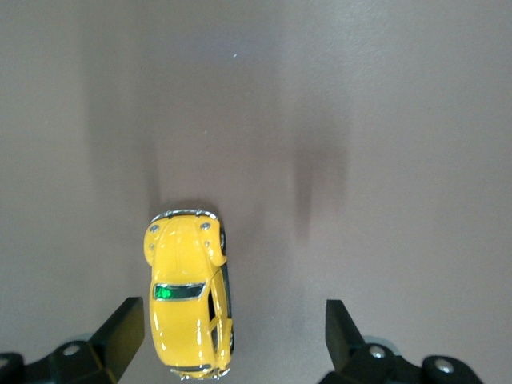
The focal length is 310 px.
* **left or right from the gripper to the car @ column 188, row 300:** Left
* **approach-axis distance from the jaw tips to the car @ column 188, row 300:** 6 millimetres
